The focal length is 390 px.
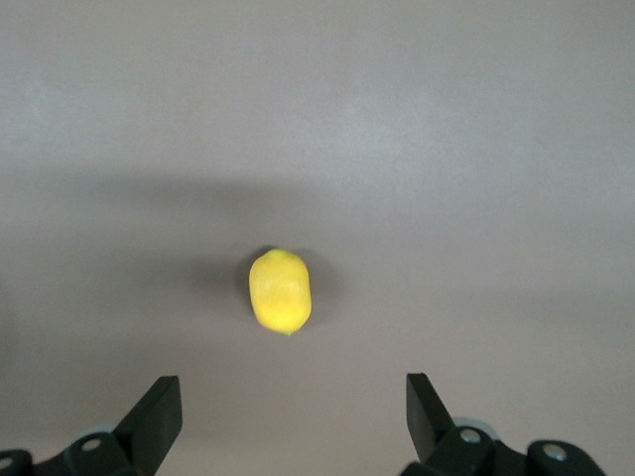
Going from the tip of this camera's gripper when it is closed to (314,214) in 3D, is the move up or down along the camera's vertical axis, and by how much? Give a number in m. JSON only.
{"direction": "up", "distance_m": 0.085}

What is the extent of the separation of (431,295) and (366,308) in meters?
0.070

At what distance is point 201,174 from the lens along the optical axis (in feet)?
1.242

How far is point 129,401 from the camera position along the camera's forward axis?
1.393 ft

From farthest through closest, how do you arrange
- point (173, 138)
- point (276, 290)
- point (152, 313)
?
1. point (152, 313)
2. point (173, 138)
3. point (276, 290)

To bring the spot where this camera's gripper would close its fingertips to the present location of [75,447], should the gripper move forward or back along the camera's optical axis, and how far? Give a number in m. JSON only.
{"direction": "back", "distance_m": 0.062}

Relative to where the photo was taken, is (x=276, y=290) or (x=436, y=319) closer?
(x=276, y=290)

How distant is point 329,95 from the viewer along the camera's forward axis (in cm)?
36.7

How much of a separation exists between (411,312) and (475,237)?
10.4cm

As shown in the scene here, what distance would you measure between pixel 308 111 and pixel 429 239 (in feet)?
0.580

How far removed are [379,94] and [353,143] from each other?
5.2 centimetres

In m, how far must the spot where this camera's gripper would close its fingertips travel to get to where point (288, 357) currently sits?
0.265

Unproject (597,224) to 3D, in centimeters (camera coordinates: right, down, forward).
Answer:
(29.0, -1.6, 39.7)

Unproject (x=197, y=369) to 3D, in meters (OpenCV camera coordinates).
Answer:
(-0.134, 0.142, 0.419)

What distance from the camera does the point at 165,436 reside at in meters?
0.133

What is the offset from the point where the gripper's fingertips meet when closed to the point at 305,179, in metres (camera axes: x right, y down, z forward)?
(-0.004, -0.119, 0.218)

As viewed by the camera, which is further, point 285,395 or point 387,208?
point 285,395

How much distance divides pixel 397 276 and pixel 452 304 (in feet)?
0.228

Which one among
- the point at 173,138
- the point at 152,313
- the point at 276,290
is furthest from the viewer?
the point at 152,313

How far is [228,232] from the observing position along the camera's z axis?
39.1 cm

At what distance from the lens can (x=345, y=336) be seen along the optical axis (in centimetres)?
41.5

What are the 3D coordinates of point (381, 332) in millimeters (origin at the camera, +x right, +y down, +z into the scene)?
(66, 101, 415)

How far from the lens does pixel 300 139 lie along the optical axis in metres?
0.374

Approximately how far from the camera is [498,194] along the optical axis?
15.29 inches

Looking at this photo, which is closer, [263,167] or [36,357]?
[263,167]

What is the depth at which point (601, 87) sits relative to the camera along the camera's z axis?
370 mm

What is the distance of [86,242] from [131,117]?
135 millimetres
